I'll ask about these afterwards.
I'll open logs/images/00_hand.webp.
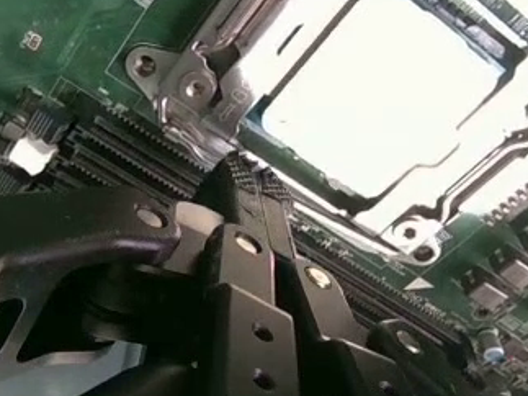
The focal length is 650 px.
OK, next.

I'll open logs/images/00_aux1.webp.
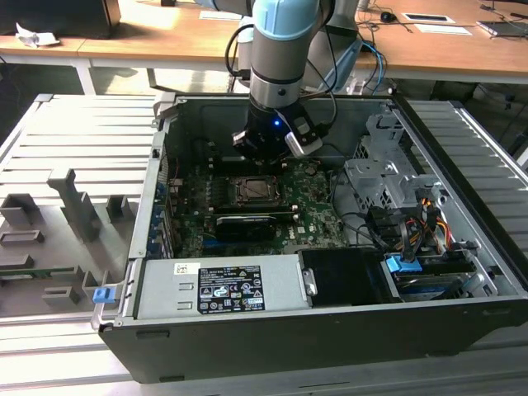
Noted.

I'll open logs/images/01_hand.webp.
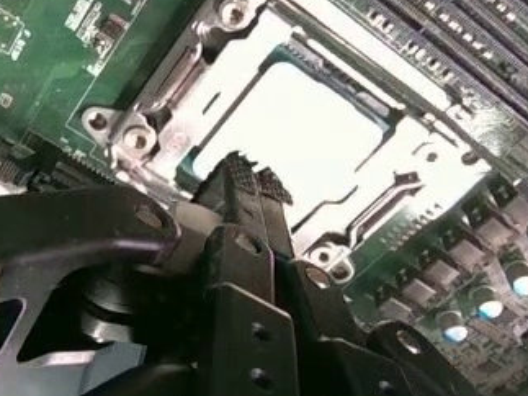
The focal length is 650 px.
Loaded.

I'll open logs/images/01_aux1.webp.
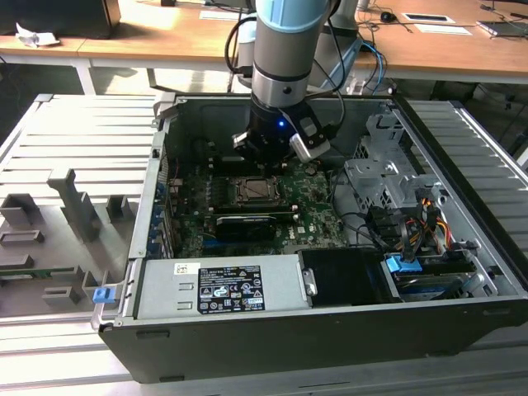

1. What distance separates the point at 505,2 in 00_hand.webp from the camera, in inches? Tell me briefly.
Approximately 5.9 inches.
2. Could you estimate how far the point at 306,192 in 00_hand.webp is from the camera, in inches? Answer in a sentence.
It's roughly 6.9 inches from the lens.
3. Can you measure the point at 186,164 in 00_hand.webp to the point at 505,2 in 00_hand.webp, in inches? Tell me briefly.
Around 3.3 inches.
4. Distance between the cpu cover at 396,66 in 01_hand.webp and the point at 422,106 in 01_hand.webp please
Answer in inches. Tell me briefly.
Approximately 0.6 inches.
